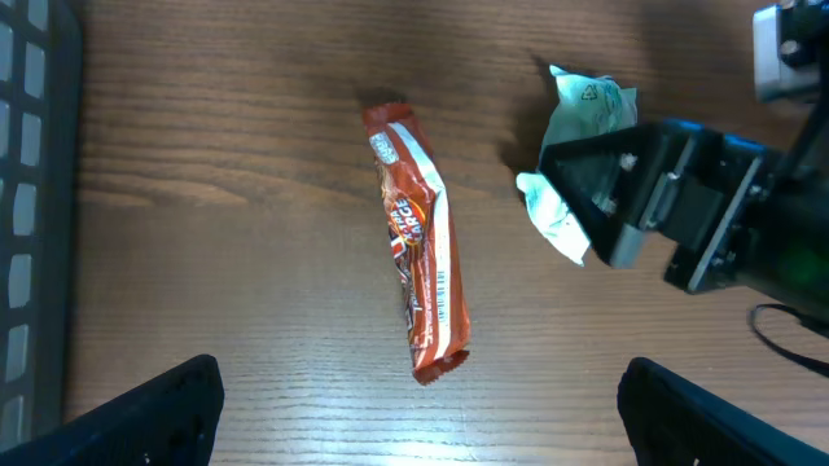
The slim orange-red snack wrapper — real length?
Approximately 16.7 centimetres.
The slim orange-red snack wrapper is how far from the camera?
Approximately 25.8 centimetres.
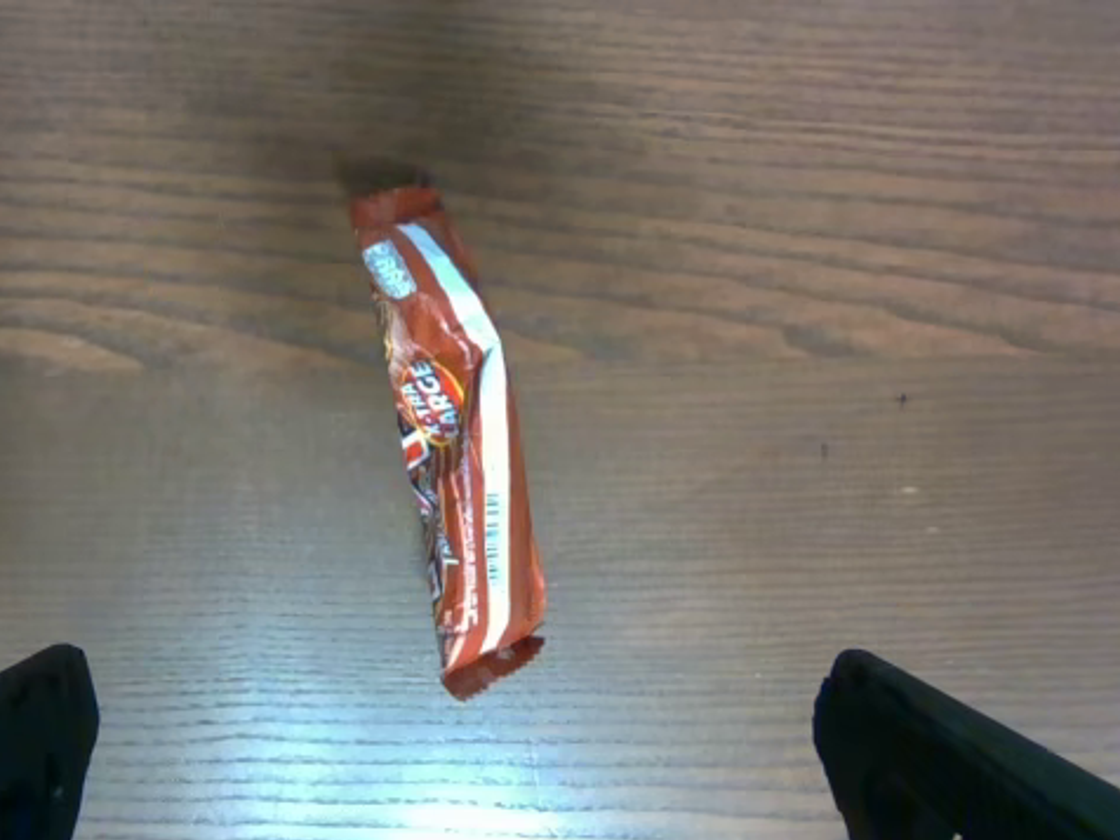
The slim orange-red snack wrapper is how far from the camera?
Approximately 25.8 centimetres.
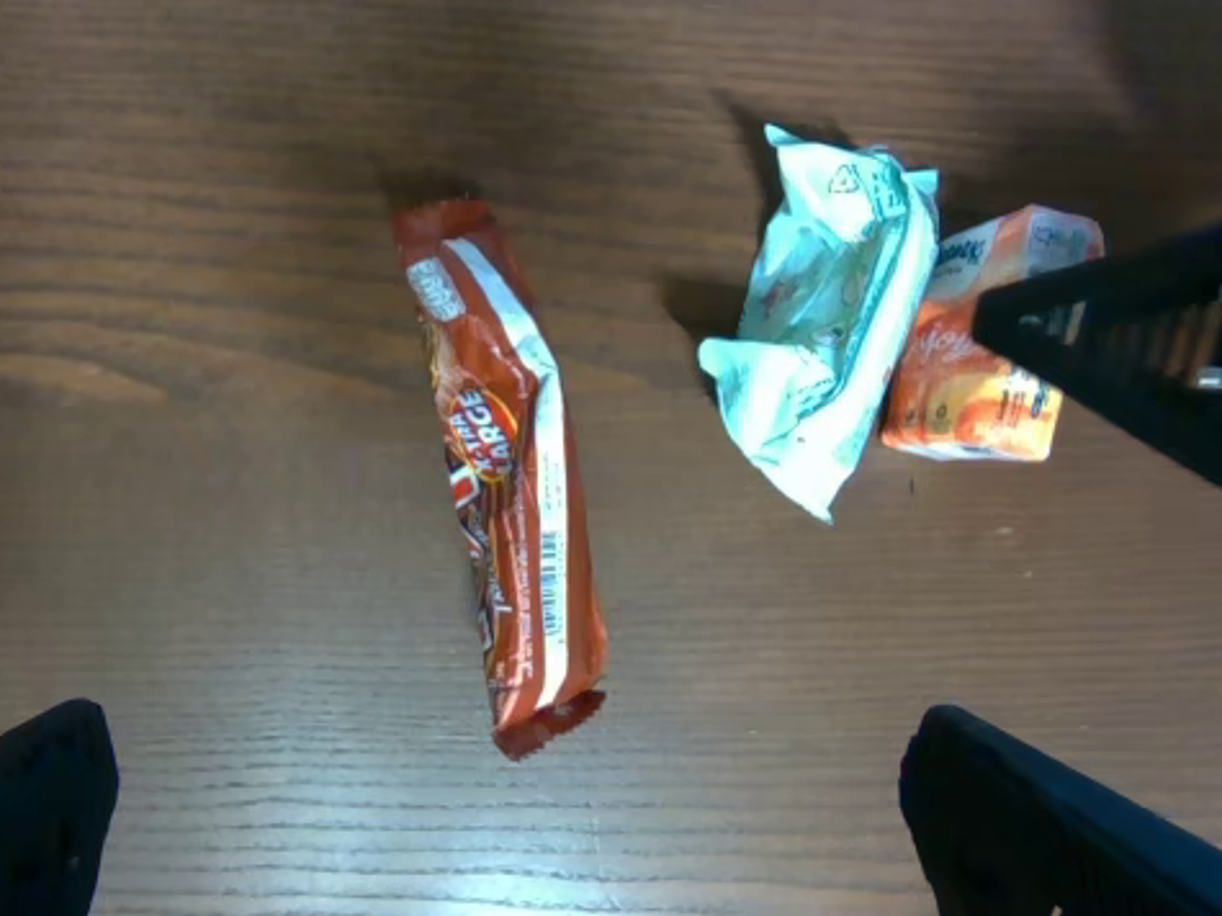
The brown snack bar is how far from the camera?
Approximately 25.6 centimetres.
